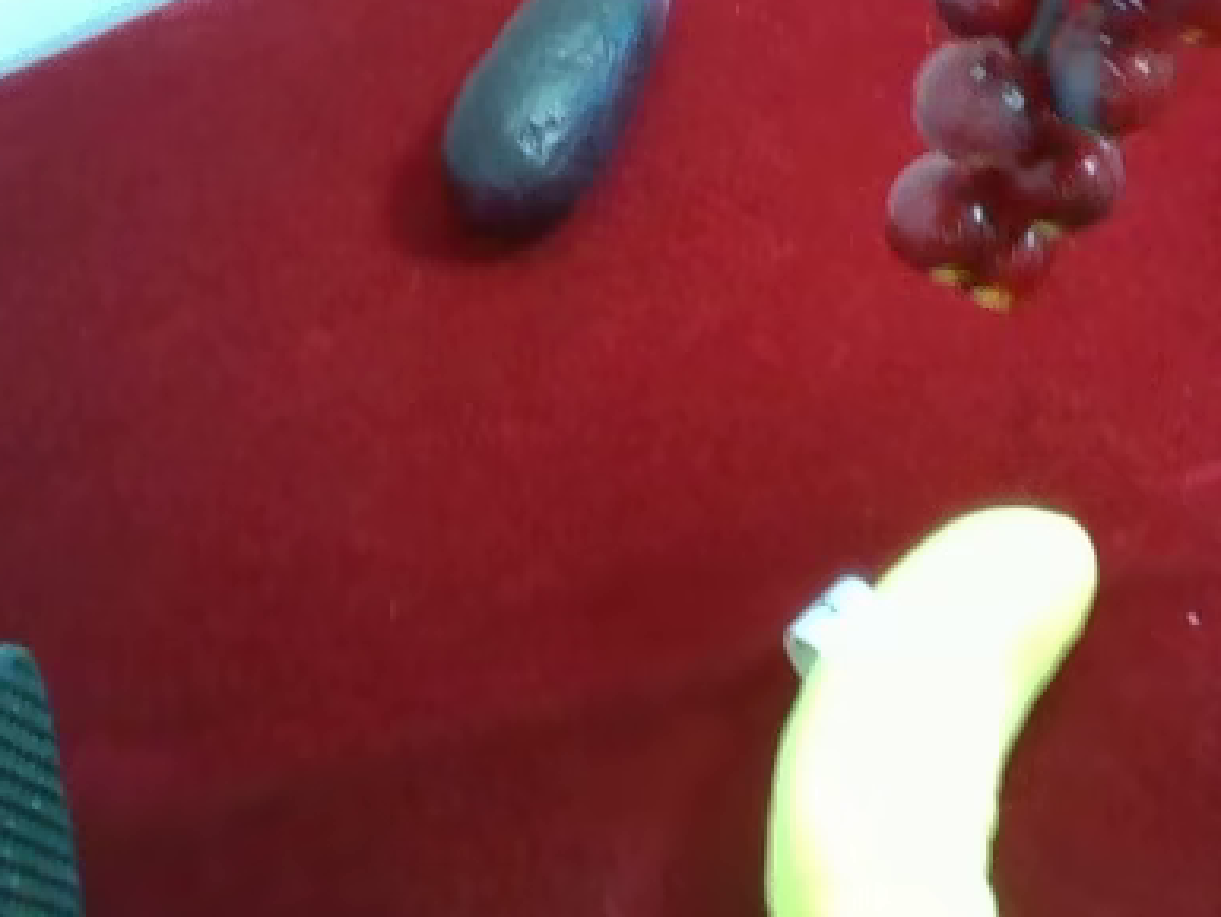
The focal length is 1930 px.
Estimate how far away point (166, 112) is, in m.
0.564
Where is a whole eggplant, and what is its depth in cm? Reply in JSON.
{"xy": [556, 77], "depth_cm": 53.0}
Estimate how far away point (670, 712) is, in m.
0.436
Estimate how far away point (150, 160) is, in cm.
55.0
